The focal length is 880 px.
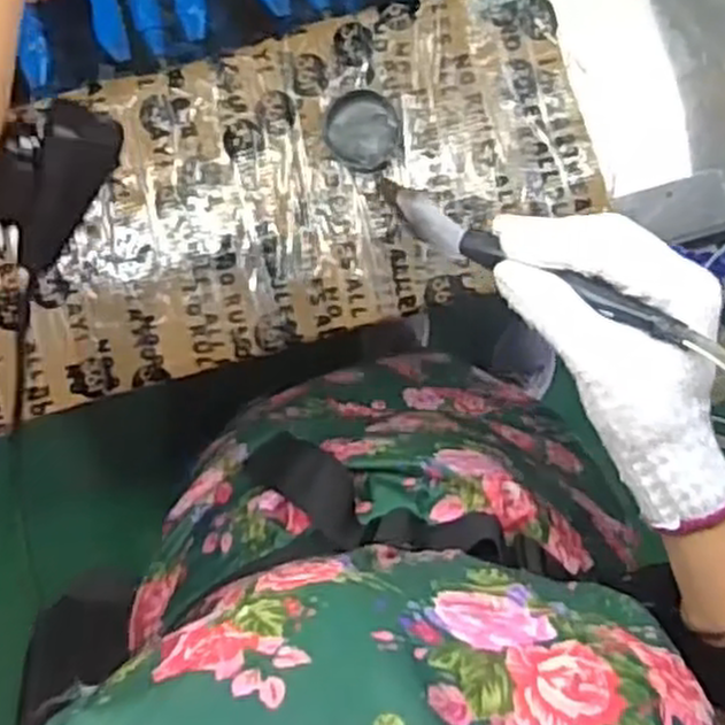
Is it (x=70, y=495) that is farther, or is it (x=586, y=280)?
(x=70, y=495)

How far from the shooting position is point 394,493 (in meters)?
0.476

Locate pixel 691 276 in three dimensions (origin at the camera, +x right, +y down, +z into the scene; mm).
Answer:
(149, -39, 387)

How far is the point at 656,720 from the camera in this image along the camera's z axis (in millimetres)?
287

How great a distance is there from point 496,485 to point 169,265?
374mm

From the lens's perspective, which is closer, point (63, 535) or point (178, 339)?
point (178, 339)

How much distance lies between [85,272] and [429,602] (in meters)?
0.502

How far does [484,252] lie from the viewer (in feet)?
1.395

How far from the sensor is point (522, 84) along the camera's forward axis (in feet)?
2.205

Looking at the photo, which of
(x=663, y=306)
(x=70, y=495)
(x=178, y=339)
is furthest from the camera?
(x=70, y=495)

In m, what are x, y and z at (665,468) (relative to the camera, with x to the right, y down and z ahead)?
(0.138, 0.048, 0.396)

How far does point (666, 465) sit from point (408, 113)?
0.390m

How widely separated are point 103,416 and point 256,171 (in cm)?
83.8

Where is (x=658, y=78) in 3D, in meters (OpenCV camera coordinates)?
(0.416, -0.399, 1.181)

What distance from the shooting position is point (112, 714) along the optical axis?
10.95 inches

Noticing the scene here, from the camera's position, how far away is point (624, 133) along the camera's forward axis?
4.062 ft

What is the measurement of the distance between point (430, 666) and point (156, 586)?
28.1 centimetres

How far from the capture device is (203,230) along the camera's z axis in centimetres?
72.0

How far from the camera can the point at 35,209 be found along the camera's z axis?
37.1cm

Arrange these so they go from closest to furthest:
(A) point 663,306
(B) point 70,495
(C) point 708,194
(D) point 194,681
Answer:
(D) point 194,681 → (A) point 663,306 → (C) point 708,194 → (B) point 70,495

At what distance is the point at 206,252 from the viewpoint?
2.365 feet

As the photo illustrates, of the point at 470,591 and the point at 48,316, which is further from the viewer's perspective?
the point at 48,316
